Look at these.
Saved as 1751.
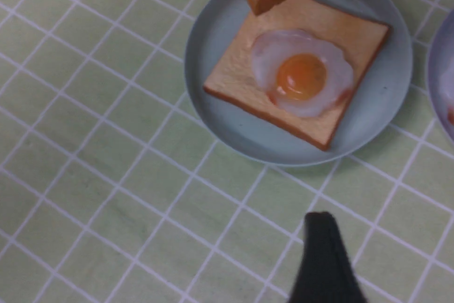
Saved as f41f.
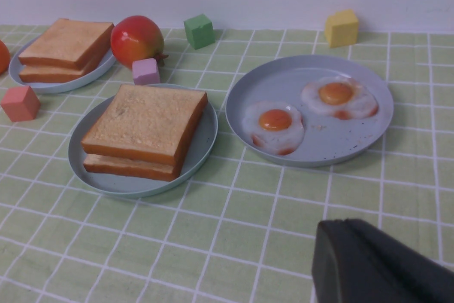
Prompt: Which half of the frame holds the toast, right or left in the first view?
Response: right

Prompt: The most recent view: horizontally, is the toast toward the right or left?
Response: left

